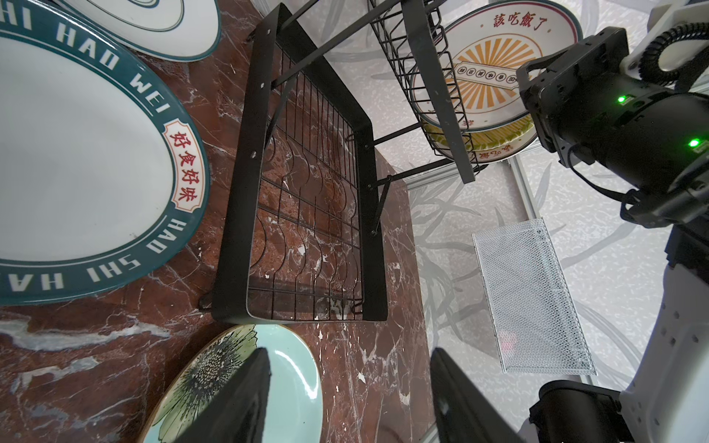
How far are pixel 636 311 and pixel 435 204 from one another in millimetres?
570

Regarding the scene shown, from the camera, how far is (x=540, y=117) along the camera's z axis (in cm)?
23.9

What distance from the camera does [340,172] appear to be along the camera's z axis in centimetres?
53.8

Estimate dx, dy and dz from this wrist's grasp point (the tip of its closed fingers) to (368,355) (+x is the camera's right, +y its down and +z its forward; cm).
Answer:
(2.9, 18.8, 37.4)

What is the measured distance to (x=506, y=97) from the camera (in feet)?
1.049

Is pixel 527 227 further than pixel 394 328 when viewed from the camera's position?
Yes

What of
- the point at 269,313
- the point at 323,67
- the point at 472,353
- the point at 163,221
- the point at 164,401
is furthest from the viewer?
the point at 472,353

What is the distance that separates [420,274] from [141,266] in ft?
2.730

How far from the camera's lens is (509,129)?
0.347 meters

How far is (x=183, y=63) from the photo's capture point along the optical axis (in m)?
0.284

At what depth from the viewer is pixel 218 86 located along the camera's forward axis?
1.042ft

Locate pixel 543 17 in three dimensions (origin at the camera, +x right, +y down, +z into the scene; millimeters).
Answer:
(247, -247, 321)

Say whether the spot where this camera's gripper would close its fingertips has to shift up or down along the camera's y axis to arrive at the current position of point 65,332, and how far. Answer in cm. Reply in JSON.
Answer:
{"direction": "down", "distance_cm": 2.0}

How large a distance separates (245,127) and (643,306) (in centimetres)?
92.4

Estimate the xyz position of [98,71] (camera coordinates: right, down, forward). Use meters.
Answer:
(-0.211, -0.116, 0.205)

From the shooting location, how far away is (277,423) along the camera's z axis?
0.275m

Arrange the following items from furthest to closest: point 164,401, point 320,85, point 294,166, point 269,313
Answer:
point 320,85
point 294,166
point 269,313
point 164,401

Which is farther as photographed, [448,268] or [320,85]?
[448,268]

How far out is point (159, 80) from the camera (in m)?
0.233

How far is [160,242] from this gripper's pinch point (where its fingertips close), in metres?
0.202

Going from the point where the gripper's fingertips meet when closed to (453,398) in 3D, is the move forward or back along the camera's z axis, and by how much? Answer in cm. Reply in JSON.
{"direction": "back", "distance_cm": 2.1}

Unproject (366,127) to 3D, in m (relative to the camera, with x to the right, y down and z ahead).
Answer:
(0.031, -0.201, 0.575)

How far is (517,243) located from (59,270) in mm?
873

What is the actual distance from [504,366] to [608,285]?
1.082 ft

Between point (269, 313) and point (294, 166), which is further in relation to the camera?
point (294, 166)

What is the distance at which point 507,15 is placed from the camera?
347 mm

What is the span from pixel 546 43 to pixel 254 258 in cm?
44.7
